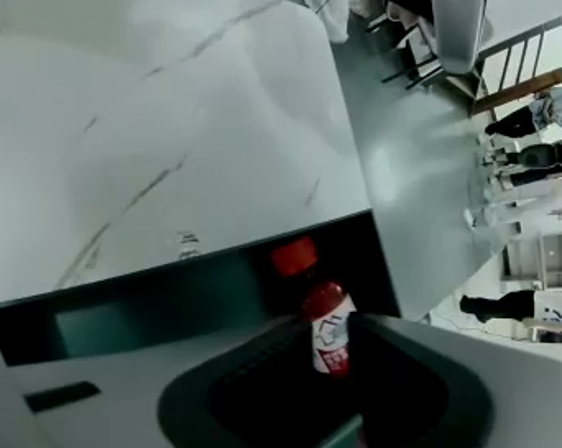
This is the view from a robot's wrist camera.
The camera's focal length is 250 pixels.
closest between the point at (451, 146) and the point at (393, 176)	The point at (393, 176)
range the point at (451, 146) to the point at (357, 53)	1.34 m
depth to the point at (426, 215)	1.64 m
the point at (426, 215) / the point at (421, 315) distance	0.73 m
depth order the point at (370, 35) vs the point at (493, 138) - farther	The point at (493, 138)
the point at (357, 53) depth	1.47 m
Distance (the point at (370, 35), the point at (493, 138))	2.76 m
